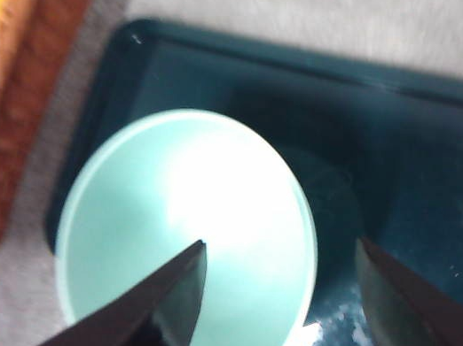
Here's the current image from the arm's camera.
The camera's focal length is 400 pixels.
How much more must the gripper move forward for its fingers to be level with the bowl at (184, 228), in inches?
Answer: Approximately 3.5 inches.
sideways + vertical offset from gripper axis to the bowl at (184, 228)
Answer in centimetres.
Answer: Aligning the claw with the bowl at (184, 228) in the gripper frame takes 5.3 centimetres to the left and 4.6 centimetres down.
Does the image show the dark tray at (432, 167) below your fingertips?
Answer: No.
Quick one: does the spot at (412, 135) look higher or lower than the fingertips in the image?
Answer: In the image, the spot at (412, 135) appears higher than the fingertips.
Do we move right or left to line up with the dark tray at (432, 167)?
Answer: Confirmed: right.
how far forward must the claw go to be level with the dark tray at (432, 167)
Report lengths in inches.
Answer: Approx. 2.8 inches.
